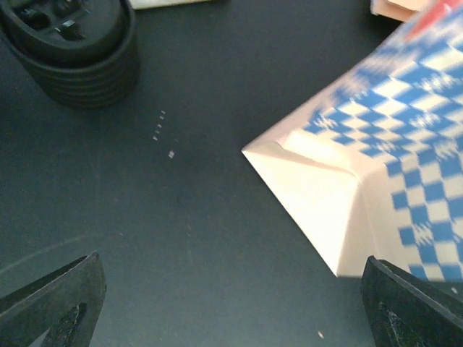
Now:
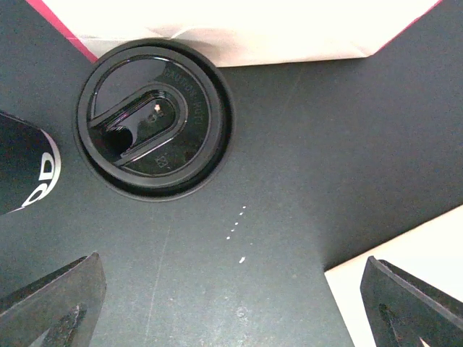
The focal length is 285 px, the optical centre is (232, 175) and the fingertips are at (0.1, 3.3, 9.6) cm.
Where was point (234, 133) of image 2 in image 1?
[133, 19]
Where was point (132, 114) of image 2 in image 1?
[47, 2]
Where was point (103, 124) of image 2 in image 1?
[23, 9]
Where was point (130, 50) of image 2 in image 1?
out of view
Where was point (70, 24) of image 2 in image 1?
out of view
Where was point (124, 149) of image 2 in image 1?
[44, 27]
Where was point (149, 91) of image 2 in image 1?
out of view
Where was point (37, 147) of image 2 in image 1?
out of view
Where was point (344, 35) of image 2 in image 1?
out of view
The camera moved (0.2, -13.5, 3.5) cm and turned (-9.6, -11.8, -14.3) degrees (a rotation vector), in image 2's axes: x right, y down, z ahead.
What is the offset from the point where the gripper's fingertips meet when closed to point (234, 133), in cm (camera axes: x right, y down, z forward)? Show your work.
Match in image 1: (133, 19)
Lens distortion: small
With the camera's turn undone = (133, 19) rotated by (9.6, 11.8, 14.3) degrees = (237, -57)
Shift in y = -57 - 133 = -190 px
Pixels from centre = -57 - 175 = -232 px
Depth = (focal length * move down - pixels from centre * move ahead) / shift = (285 * (-13.5) - (-232) * 3.5) / (-190) = (-3847.5 - (-812)) / (-190) = -3035.5 / (-190) = 16.0 cm
Right of the camera = (x - centre x) * depth / focal length = (234 - 232) * 16.0 / 285 = 0.1 cm
Down from the camera = (y - centre y) * depth / focal length = (133 - 175) * 16.0 / 285 = -2.4 cm
From the fingertips = (right, down, depth) - fingertips = (0.1, -2.4, 16.0) - (0.1, 3.3, 9.6) = (0.0, -5.7, 6.4) cm
If I closed now, would that point be between the fingertips? no
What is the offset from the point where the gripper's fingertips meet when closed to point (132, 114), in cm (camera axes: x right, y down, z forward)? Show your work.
Match in image 1: (47, 2)
Lens distortion: small
With the camera's turn undone = (47, 2) rotated by (9.6, 11.8, 14.3) degrees = (157, -87)
Shift in y = -87 - 114 = -201 px
Pixels from centre = -87 - 175 = -262 px
Depth = (focal length * move down - pixels from centre * move ahead) / shift = (285 * (-13.5) - (-262) * 3.5) / (-201) = (-3847.5 - (-917)) / (-201) = -2930.5 / (-201) = 14.6 cm
Right of the camera = (x - centre x) * depth / focal length = (132 - 232) * 14.6 / 285 = -5.1 cm
Down from the camera = (y - centre y) * depth / focal length = (114 - 175) * 14.6 / 285 = -3.1 cm
From the fingertips = (right, down, depth) - fingertips = (-5.1, -3.1, 14.6) - (0.1, 3.3, 9.6) = (-5.2, -6.4, 5.0) cm
If I closed now, would that point be between the fingertips? no
